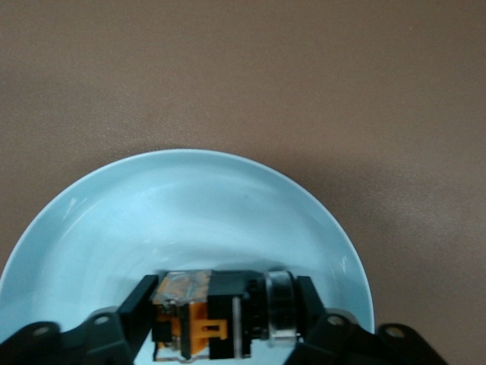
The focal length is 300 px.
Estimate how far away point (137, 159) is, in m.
0.139
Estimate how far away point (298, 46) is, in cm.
15.5
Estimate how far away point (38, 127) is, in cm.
15.2
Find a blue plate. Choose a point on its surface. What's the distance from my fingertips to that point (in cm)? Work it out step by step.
Where the fingertips would meet: pixel (226, 297), depth ≈ 16.4 cm
Blue plate: pixel (183, 209), depth ≈ 15.3 cm
Forward = object depth − fingertip depth = 15.3 − 16.4 = -1.1 cm
Right of the fingertips ≈ -2.2 cm
Down from the fingertips ≈ -5.0 cm
Distance = √(forward² + right² + down²) = √((-1.1)² + (-2.2)² + (-5.0)²) = 5.6 cm
